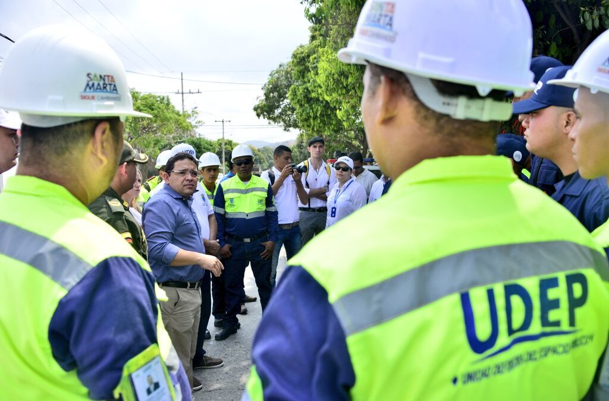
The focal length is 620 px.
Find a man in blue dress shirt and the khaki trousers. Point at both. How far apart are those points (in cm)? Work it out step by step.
Man in blue dress shirt: at (178, 255), depth ≈ 412.9 cm
Khaki trousers: at (182, 323), depth ≈ 420.6 cm
Offset across the image ≈ 46.9 cm
Depth offset = 420.6 - 412.9 = 7.7 cm
Total distance = √(offset across the image² + depth offset²) = √(46.9² + 7.7²) = 47.5 cm
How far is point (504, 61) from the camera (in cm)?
198.9
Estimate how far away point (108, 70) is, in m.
2.353
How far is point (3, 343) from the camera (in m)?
2.119
